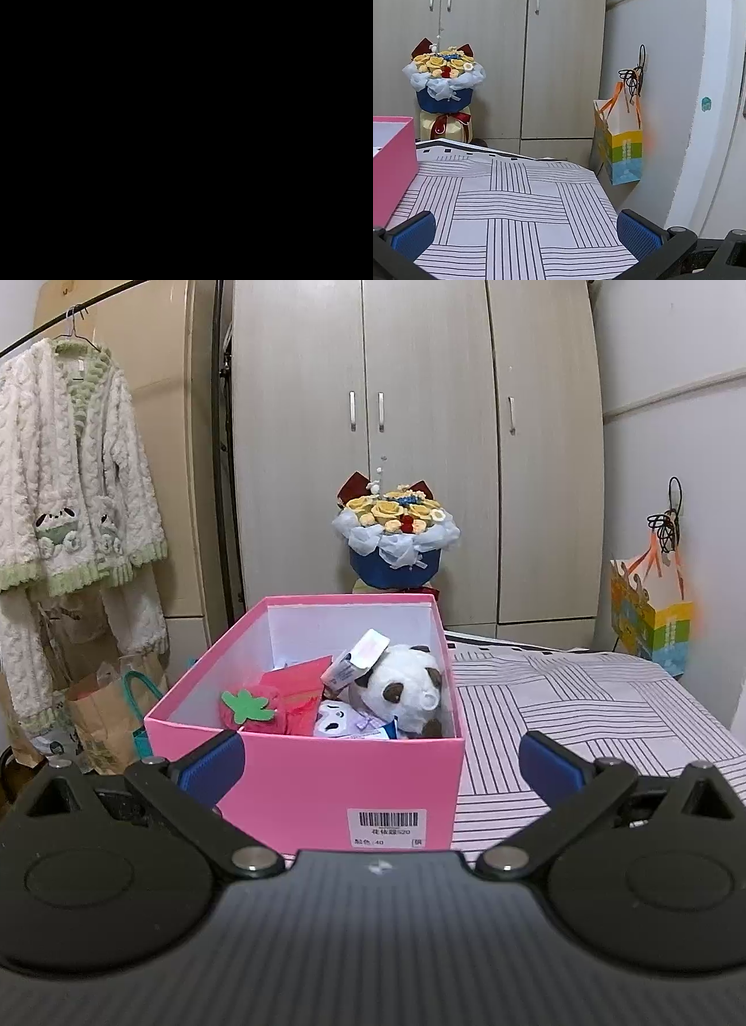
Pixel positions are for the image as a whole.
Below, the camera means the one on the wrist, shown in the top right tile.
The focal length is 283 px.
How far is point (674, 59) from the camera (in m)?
0.683
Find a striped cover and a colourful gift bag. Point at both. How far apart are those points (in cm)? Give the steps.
Striped cover: at (525, 208), depth ≈ 45.9 cm
Colourful gift bag: at (621, 148), depth ≈ 83.1 cm
Gap across the image ≈ 31.3 cm
Depth gap = 83.1 − 45.9 = 37.2 cm
Total distance = √(gap across the image² + depth gap²) = √(31.3² + 37.2²) = 48.6 cm
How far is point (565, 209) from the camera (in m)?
0.472
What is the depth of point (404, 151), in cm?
45.3
